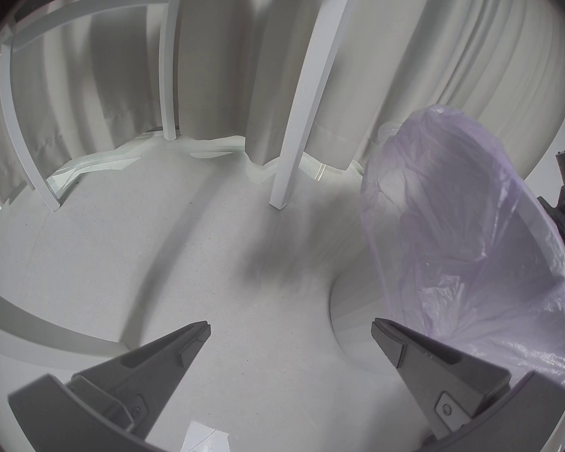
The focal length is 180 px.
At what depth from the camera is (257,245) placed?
0.272 meters

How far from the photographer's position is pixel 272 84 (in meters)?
0.253

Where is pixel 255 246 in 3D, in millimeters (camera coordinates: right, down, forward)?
(-42, 32, 270)

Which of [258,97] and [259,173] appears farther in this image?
[259,173]

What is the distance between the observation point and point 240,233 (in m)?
0.280

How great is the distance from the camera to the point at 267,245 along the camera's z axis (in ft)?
0.908

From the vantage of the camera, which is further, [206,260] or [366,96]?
[366,96]

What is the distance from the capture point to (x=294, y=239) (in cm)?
29.6

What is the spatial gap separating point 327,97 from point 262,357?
1.593ft

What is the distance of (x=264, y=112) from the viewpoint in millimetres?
293

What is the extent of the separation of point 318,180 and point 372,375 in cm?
40.9

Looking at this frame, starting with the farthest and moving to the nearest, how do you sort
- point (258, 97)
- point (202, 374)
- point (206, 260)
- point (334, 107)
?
point (334, 107) → point (258, 97) → point (206, 260) → point (202, 374)

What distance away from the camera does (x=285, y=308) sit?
220 mm

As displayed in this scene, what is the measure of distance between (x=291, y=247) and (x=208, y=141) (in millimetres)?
364

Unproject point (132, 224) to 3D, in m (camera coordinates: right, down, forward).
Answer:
(-0.252, -0.006, 0.242)

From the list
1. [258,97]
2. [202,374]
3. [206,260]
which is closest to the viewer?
[202,374]

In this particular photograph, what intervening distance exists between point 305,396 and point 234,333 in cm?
11.7

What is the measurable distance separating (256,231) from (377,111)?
426mm

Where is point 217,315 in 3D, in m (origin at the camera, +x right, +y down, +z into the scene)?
(-0.082, 0.110, 0.197)

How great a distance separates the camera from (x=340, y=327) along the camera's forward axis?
0.198 metres

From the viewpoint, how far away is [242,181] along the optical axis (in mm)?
360

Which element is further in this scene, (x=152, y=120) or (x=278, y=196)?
(x=152, y=120)

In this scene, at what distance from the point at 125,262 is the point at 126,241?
0.038 m
